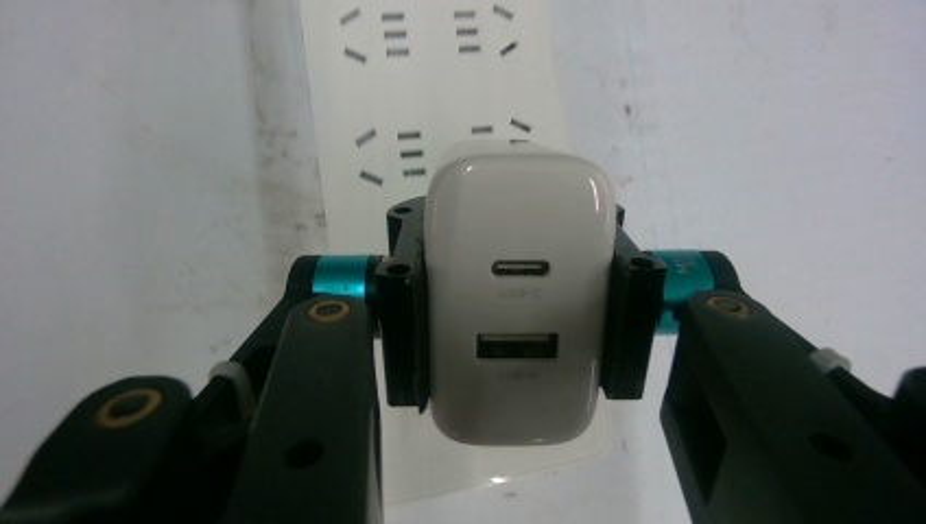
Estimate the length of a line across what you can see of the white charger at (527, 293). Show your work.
True size ~ 2.8 cm
Edge pixels: (429, 293), (606, 293)
Size in the image = 606 - 429 = 177 px
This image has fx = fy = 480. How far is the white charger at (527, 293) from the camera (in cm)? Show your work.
Depth = focal length * true size / size in the image = 480 * 2.8 / 177 = 7.6 cm
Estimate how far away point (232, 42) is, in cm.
18.0
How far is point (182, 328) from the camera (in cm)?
16.9
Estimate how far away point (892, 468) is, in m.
0.04
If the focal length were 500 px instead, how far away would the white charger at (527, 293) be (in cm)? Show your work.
Depth = focal length * true size / size in the image = 500 * 2.8 / 177 = 7.9 cm
